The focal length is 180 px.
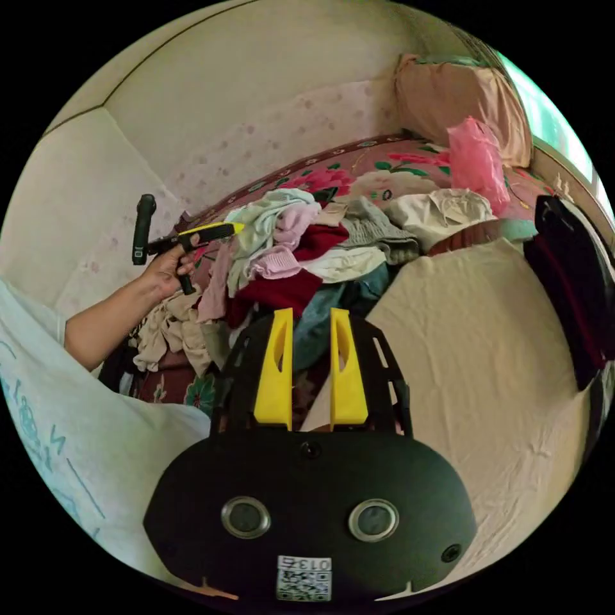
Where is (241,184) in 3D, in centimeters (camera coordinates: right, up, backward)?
(-63.7, 118.8, -137.8)

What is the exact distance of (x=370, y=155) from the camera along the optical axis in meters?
0.88

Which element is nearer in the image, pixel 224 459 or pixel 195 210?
pixel 224 459

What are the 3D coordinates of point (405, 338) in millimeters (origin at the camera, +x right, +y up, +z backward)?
(138, -38, -234)

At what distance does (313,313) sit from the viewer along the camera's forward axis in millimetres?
305

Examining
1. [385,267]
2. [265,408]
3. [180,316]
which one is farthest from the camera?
[180,316]

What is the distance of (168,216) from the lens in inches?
50.05

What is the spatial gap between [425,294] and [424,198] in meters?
0.37

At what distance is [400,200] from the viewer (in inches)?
16.80

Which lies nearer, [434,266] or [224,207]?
[434,266]

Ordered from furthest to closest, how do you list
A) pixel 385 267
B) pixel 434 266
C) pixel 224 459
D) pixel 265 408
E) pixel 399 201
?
pixel 399 201
pixel 385 267
pixel 434 266
pixel 265 408
pixel 224 459

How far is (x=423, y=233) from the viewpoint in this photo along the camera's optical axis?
337 millimetres

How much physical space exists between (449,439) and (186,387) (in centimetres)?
63.5

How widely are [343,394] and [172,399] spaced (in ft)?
2.14

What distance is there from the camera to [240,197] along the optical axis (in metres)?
1.24

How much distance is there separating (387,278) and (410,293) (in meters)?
0.07

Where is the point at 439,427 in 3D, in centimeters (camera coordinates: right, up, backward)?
(16.1, -14.2, -15.9)

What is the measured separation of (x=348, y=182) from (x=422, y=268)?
73.4 cm

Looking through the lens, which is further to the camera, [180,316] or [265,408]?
[180,316]

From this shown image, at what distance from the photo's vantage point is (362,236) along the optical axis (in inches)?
13.75

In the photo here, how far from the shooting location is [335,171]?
882 mm

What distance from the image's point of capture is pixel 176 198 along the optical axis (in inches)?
51.48

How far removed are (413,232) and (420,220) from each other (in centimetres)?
7.4
